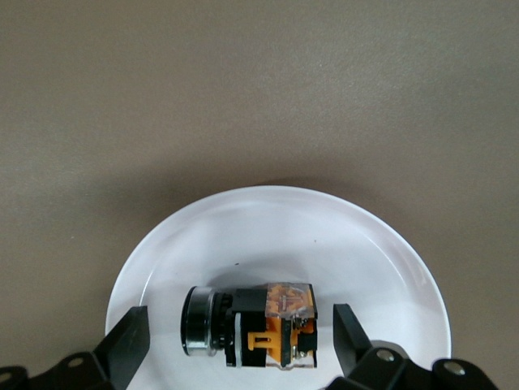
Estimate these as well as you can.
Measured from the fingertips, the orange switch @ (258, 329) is 18 mm away.
